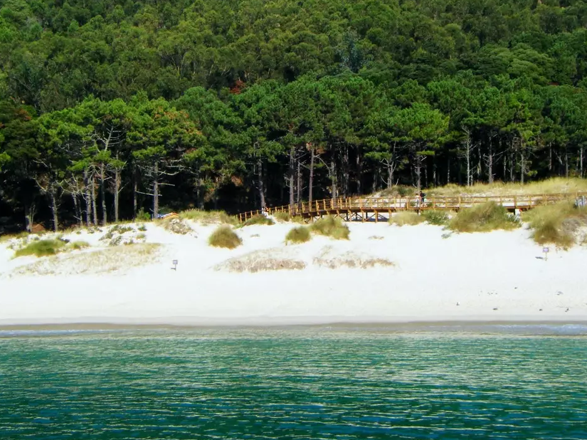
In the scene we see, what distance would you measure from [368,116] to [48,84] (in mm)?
33932

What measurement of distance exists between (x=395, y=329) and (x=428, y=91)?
129ft

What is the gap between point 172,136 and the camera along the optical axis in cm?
5630

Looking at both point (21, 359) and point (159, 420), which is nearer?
point (159, 420)

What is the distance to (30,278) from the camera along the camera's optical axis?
3954 centimetres

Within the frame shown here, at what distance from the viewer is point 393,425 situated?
16.5 m

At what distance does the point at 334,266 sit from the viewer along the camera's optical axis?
37.9m

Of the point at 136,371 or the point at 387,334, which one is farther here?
the point at 387,334

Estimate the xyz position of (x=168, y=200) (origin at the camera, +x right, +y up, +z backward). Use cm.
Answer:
(-1052, 164, -6469)

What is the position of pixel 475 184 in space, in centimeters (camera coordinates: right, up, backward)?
(1437, 281, -6010)

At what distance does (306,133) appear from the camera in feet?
183

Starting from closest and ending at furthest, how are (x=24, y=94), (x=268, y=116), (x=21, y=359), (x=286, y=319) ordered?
(x=21, y=359), (x=286, y=319), (x=268, y=116), (x=24, y=94)

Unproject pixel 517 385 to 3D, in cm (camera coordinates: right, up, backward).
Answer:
(567, -419, -1957)

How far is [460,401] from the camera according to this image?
59.7ft

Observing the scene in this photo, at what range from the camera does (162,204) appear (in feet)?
211

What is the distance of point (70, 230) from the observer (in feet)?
164

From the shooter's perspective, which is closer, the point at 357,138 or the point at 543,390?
the point at 543,390

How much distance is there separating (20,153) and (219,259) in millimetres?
20859

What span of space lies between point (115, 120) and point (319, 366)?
3656cm

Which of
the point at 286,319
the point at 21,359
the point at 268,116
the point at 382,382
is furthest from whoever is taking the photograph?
the point at 268,116

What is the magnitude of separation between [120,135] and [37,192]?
10.5m

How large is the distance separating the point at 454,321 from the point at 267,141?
28969 millimetres

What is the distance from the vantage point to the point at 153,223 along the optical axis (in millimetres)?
47980
